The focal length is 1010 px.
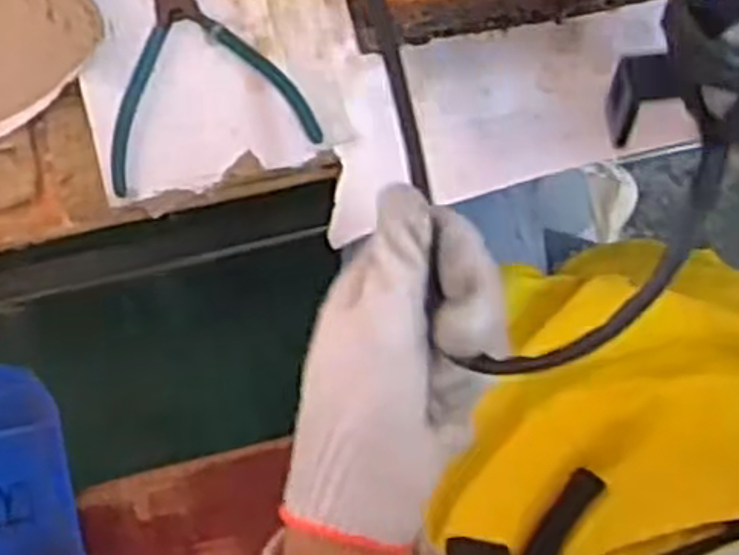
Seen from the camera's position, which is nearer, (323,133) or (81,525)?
(323,133)

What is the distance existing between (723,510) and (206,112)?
37.8cm

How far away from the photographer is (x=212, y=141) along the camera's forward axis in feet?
2.072

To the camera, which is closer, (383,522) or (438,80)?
(383,522)

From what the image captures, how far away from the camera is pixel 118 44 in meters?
0.638

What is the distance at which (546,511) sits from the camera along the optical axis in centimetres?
54.8

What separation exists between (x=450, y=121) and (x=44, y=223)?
0.896 feet

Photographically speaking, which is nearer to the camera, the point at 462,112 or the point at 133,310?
the point at 462,112

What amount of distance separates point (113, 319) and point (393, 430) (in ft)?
3.897

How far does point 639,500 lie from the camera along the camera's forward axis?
1.680 ft

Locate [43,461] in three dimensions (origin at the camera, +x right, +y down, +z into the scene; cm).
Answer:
(-22.6, 12.7, 74.9)

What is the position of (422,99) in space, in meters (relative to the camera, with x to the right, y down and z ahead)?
(0.033, -0.109, 0.616)

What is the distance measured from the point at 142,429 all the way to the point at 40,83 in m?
0.951

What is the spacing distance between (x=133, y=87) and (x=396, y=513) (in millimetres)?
349

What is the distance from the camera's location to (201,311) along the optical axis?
1.537 metres

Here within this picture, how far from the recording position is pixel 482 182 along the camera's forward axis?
0.601 m

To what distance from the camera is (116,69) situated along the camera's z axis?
2.096 feet

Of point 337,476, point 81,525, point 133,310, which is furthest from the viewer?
point 133,310

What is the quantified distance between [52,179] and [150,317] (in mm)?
871

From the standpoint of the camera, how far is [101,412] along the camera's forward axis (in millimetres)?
1540

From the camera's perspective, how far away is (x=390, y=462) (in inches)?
15.91

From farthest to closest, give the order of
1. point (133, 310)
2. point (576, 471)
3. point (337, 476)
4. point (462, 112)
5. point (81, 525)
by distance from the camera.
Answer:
point (133, 310), point (81, 525), point (462, 112), point (576, 471), point (337, 476)

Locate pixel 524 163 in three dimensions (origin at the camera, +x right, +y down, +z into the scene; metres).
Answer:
(0.094, -0.068, 0.599)
